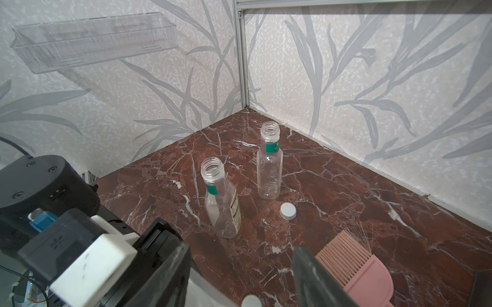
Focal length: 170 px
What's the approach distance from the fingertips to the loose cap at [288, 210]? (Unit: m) 0.267
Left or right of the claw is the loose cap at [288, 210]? right
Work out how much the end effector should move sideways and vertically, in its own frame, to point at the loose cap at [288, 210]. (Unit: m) 0.117 to the right, then 0.222 down
